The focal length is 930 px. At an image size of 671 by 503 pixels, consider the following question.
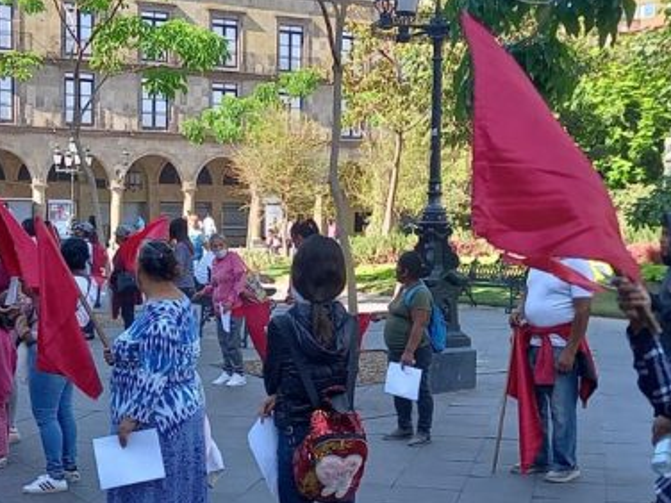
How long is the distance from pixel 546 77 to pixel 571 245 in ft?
9.84

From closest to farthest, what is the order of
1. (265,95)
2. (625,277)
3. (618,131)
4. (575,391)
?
1. (625,277)
2. (575,391)
3. (265,95)
4. (618,131)

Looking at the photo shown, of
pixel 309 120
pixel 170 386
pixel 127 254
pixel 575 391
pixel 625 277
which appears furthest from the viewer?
pixel 309 120

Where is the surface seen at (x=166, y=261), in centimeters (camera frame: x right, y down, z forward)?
(-83, 5, 455)

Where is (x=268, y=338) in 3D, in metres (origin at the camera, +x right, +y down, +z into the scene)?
(-0.28, 0.36, 3.91)

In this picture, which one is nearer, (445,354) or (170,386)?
(170,386)

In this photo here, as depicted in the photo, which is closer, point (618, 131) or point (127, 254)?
point (127, 254)

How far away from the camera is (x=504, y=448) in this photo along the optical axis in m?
7.58

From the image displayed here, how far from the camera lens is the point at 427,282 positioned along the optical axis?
1001cm

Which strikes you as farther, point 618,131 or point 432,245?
point 618,131

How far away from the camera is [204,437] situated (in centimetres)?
482

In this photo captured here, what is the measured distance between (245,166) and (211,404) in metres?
31.3

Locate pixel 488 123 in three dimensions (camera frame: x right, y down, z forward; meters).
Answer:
(0.44, -0.37, 2.72)

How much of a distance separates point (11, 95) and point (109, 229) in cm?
777

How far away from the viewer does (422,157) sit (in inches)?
1372

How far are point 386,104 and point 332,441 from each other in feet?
84.6

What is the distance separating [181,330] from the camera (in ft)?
15.0

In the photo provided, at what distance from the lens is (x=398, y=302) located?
740 centimetres

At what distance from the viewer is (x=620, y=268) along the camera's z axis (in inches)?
102

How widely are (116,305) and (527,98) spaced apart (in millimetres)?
11164

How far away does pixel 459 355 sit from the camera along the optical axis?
1008cm

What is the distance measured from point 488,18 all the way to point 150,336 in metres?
2.67

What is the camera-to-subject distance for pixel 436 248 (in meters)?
10.5
